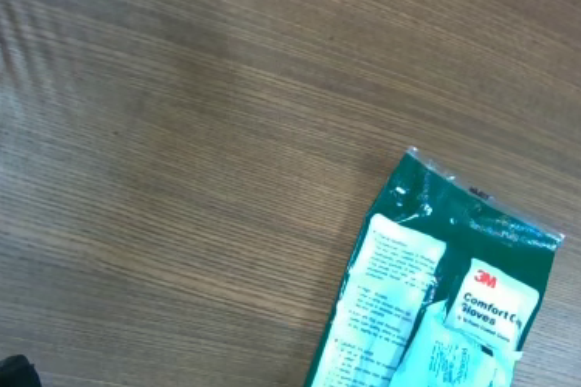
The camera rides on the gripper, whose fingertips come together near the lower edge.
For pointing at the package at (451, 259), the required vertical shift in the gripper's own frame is down.
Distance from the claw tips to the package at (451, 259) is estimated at 23 centimeters.
